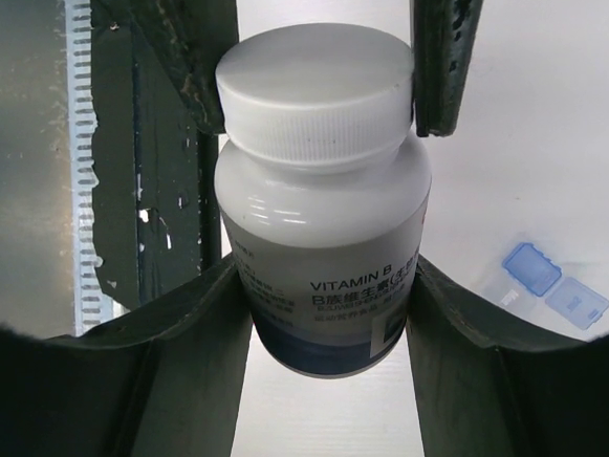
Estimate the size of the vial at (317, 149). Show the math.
Real size ≈ 9.4 cm
Endpoints: (298, 26), (352, 374)
Size in pixels = √((352 - 298)² + (374 - 26)²) = 352 px
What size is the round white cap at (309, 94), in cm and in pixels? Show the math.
Real size ≈ 3.6 cm
Endpoints: (219, 94), (411, 94)
Size in pixels = 411 - 219 = 192 px
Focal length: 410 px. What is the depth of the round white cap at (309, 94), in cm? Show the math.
Depth = focal length × real size / size in pixels = 410 × 3.6 / 192 = 7.7 cm
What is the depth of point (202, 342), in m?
0.092
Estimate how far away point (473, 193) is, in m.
0.342
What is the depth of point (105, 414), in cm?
5.9
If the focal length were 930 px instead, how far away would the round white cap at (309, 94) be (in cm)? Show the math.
Depth = focal length × real size / size in pixels = 930 × 3.6 / 192 = 17.4 cm
